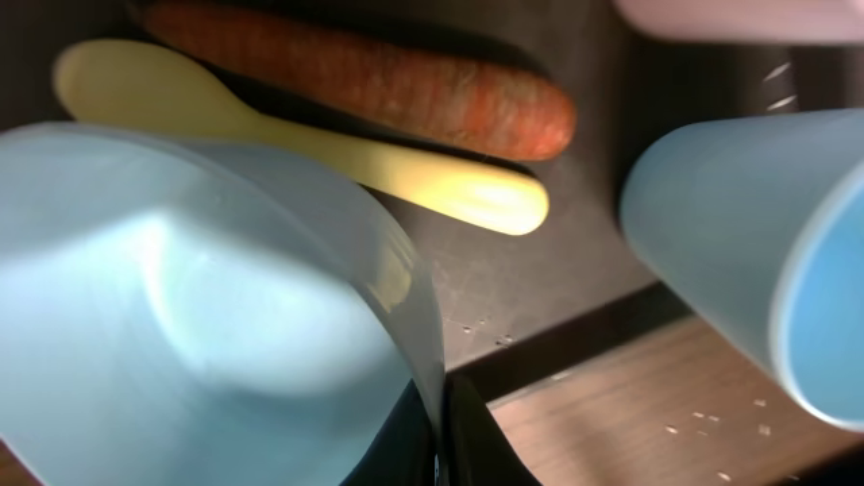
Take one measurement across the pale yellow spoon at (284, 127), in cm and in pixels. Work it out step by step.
Physical size ≈ 15.8 cm
Endpoints: (54, 66), (547, 197)
Size in the image = sqrt((547 - 54)^2 + (197 - 66)^2) = 510 px
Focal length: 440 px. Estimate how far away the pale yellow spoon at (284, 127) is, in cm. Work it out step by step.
Distance = focal length * physical size / size in the image = 440 * 15.8 / 510 = 13.6 cm
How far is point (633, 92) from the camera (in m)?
0.154
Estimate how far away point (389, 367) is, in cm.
13.1
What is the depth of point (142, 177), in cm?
11.0
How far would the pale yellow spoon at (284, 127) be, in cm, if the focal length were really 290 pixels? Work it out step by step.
Distance = focal length * physical size / size in the image = 290 * 15.8 / 510 = 9.0 cm
